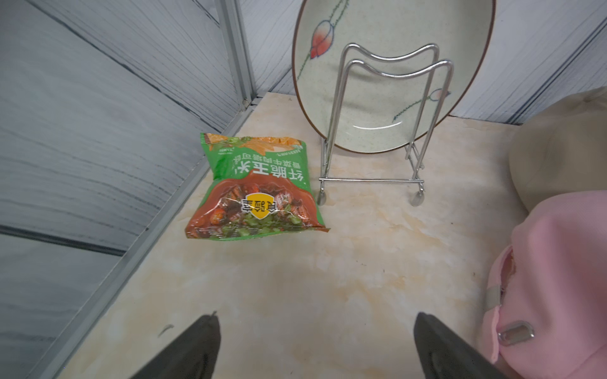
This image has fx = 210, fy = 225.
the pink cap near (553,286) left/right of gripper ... right
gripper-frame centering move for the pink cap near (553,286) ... right 0.168 m and down 0.027 m
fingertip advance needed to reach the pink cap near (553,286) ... 0.044 m
